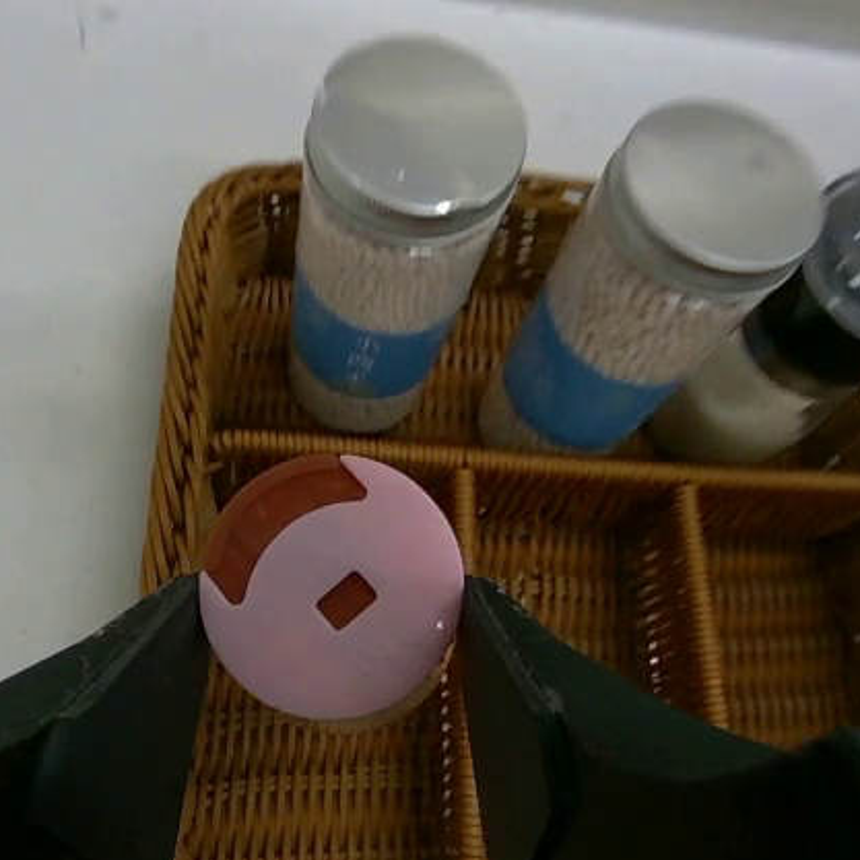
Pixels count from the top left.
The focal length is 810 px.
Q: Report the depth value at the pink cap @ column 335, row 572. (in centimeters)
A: Approximately 13.8 centimeters
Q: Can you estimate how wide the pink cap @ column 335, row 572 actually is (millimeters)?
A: Approximately 45 millimeters
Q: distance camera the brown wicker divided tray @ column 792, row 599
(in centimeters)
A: Approximately 33.6 centimeters
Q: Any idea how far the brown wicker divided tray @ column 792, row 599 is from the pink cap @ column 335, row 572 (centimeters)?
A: Approximately 27.3 centimeters
